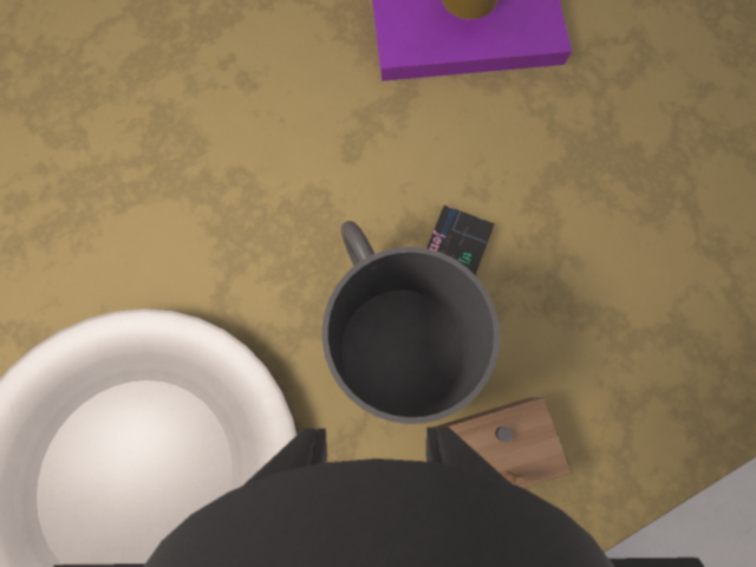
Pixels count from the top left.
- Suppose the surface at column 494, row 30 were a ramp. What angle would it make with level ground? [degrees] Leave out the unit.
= 0
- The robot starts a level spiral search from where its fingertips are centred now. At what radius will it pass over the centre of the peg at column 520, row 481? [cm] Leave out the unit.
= 8.6
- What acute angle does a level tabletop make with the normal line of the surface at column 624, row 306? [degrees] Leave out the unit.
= 90
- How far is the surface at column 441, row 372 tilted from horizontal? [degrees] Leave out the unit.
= 0
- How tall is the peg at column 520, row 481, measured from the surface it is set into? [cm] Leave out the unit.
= 2.4
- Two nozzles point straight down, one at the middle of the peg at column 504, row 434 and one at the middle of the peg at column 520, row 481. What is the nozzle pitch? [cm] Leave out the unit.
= 2.4
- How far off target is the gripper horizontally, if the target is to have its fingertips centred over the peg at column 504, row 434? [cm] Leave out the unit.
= 7.7
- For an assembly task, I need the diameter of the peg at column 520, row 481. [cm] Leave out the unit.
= 0.5
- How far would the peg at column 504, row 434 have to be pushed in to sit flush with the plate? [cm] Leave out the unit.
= 0.7
